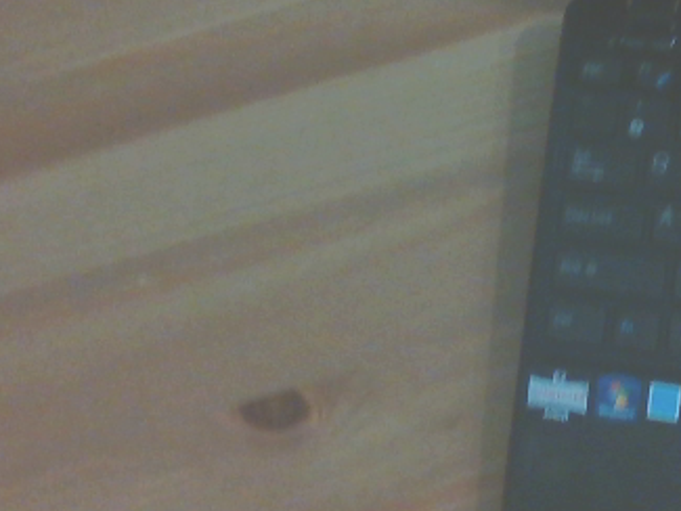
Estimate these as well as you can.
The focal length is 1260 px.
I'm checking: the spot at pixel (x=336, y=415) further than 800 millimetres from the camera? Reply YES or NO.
NO.
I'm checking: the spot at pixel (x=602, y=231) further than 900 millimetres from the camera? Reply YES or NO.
NO.
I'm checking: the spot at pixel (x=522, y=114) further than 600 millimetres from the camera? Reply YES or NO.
NO.
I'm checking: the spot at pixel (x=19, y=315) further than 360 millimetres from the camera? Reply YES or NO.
YES.
